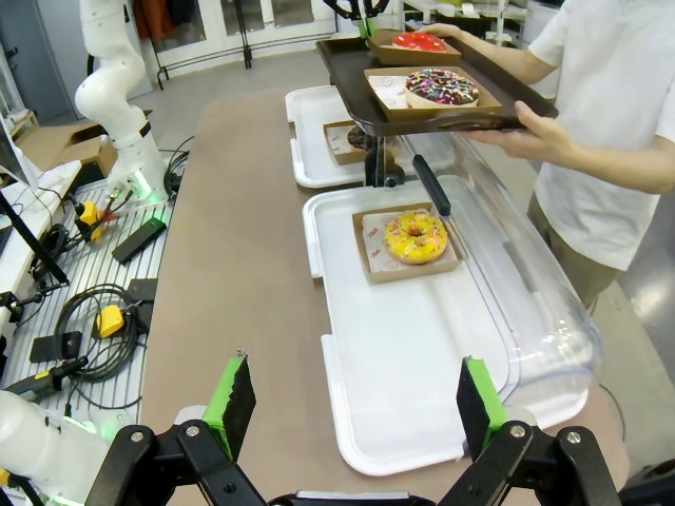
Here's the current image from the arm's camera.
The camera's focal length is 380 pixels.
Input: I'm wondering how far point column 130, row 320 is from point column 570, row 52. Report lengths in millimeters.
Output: ~979 mm
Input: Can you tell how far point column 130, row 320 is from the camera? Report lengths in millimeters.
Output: The camera is 687 mm from point column 130, row 320.
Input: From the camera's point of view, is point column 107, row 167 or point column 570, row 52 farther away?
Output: The more distant is point column 107, row 167.
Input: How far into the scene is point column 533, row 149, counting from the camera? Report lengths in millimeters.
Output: It's about 436 mm away.
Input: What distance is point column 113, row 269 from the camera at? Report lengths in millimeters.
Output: That's 811 mm.
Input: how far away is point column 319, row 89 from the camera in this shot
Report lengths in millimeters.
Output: Approximately 970 mm.
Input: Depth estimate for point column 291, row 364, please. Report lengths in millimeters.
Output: 472 mm.
